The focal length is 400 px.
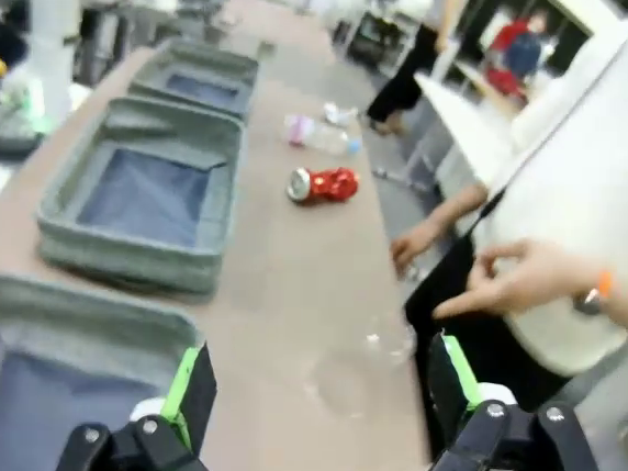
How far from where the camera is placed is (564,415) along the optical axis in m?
0.081

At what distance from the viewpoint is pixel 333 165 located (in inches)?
31.80

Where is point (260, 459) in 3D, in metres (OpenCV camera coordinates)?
(-0.050, 0.214, 0.344)

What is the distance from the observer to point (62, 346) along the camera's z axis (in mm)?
322

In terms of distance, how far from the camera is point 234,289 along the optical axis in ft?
1.592

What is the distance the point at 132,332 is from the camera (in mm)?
341

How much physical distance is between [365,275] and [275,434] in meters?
0.295

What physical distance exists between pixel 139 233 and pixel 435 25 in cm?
365.9

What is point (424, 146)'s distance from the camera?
288.7 cm

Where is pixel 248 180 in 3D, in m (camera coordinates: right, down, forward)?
(-0.107, -0.091, 0.659)

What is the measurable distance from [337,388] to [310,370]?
0.125ft

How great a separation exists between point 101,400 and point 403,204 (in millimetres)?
2610

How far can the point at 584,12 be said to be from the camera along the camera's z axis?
3.616m

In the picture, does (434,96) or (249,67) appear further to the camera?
(434,96)

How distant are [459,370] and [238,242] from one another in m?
0.460

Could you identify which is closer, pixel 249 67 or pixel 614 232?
pixel 614 232

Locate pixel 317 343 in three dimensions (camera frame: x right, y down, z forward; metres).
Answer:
(0.005, 0.130, 0.478)

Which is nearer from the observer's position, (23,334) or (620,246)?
(23,334)

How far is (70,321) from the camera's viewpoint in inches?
12.86

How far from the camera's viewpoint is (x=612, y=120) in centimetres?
40.6

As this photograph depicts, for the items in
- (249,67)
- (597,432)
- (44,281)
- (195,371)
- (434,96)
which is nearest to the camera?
(195,371)

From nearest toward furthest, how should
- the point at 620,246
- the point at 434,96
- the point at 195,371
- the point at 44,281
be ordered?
the point at 195,371 < the point at 44,281 < the point at 620,246 < the point at 434,96

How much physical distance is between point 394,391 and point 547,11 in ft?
16.998
